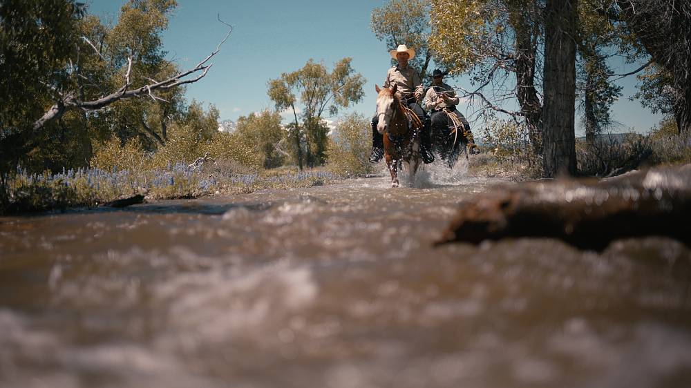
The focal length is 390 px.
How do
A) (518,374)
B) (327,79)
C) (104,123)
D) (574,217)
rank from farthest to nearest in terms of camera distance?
1. (327,79)
2. (104,123)
3. (574,217)
4. (518,374)

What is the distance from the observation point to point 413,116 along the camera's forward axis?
10.2 m

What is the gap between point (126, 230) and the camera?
4453 millimetres

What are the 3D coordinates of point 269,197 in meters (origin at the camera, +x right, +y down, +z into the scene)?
(-1.81, 0.09, 9.28)

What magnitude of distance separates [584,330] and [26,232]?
5.78m

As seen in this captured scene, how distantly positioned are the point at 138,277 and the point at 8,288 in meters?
0.78

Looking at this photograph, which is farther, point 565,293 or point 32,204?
point 32,204

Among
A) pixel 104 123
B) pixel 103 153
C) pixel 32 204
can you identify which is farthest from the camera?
pixel 104 123

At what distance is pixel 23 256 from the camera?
11.1 feet

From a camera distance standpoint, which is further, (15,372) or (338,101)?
(338,101)

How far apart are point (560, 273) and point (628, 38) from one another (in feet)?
53.3

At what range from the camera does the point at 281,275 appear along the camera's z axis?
7.64ft

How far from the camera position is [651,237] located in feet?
9.49

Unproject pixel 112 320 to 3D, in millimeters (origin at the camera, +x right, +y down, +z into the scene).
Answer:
(-1147, 623, 1927)

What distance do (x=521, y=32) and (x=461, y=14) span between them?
80.1 inches

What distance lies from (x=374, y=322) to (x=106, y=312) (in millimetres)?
1390

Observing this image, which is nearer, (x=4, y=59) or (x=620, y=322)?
(x=620, y=322)

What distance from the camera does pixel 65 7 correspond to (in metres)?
8.12

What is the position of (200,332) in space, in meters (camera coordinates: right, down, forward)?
(-0.66, 0.63, 1.78)

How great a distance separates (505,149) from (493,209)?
1033 centimetres

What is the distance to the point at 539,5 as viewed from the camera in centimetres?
1045

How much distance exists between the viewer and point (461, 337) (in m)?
1.67

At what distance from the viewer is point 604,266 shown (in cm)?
246
